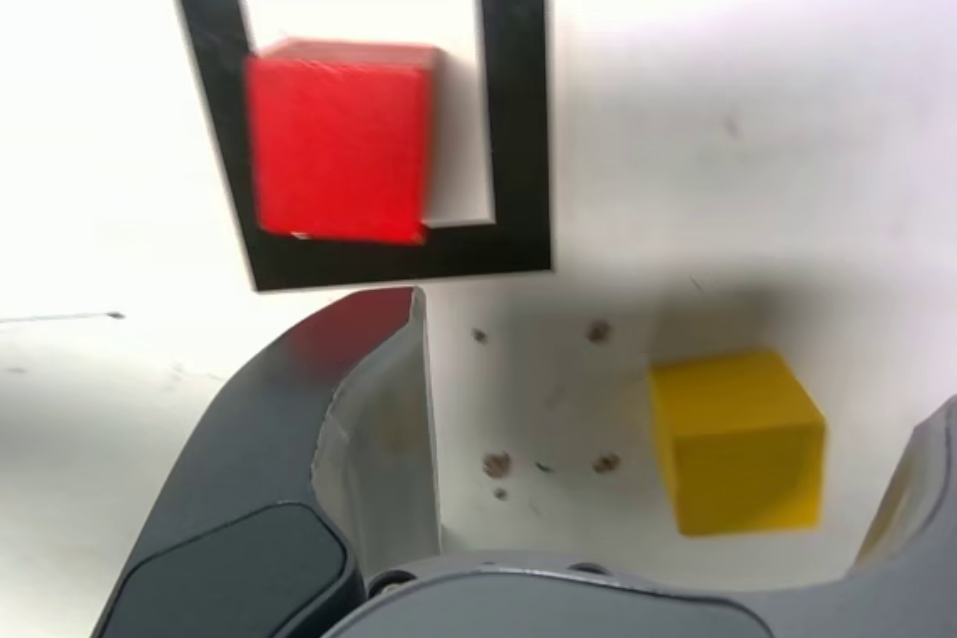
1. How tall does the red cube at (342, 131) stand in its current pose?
4.2 cm
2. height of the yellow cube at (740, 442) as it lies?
4.2 cm
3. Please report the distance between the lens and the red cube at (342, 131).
14.6 cm
